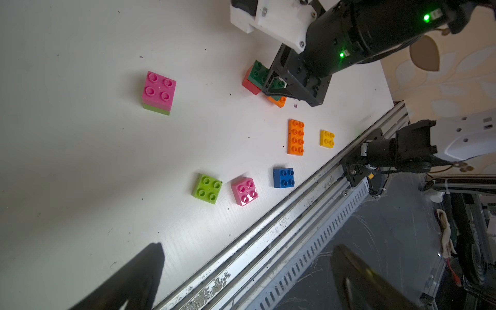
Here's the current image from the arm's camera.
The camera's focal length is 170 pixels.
### If I wanted my jaws lined up with the pink brick at (245, 193), how far would I slide sideways? Reply in plain English.
Roughly 0.001 meters left for the pink brick at (245, 193).

### Quick one: fingertip distance to the small orange brick at (295, 132)? Reply in plain English.
Looks like 0.270 meters.

### How far does the arm still need to advance before the fingertips are even with the pink brick at (245, 193)? Reply in plain English.
Looks like 0.149 meters.

